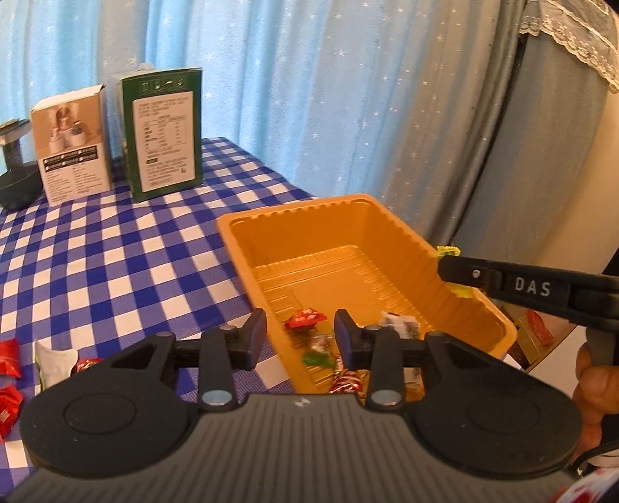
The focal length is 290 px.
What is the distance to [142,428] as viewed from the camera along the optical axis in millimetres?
45

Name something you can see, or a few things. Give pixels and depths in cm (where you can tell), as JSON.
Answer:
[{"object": "blue checked tablecloth", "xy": [116, 252], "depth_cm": 32.5}, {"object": "white box", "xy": [72, 143], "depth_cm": 35.3}, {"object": "green box", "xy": [166, 132], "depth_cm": 38.8}, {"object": "red candy", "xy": [306, 318], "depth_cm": 27.1}, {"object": "white packet", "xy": [54, 360]}, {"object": "orange plastic tray", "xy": [294, 211], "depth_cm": 34.3}]

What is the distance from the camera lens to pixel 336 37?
65.2 centimetres

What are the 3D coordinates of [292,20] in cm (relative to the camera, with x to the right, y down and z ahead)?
(-2.5, -60.2, 60.3)

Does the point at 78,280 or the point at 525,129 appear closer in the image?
the point at 78,280

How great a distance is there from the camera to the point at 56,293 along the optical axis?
0.252 meters

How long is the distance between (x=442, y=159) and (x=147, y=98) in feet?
3.384

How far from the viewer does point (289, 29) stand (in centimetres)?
62.0

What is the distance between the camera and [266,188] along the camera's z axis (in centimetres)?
49.3

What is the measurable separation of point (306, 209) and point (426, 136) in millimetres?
894

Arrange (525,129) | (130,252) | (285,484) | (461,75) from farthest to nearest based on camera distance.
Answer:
1. (461,75)
2. (525,129)
3. (130,252)
4. (285,484)

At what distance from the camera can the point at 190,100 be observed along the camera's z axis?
1.255 ft

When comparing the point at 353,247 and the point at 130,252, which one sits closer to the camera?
the point at 130,252

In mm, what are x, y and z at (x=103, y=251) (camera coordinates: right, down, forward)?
(-264, 9, 320)

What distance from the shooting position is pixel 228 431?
0.160 feet

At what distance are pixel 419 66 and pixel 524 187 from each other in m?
0.578

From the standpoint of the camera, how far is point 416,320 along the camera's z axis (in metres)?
0.288

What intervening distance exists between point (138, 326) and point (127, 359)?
219 millimetres
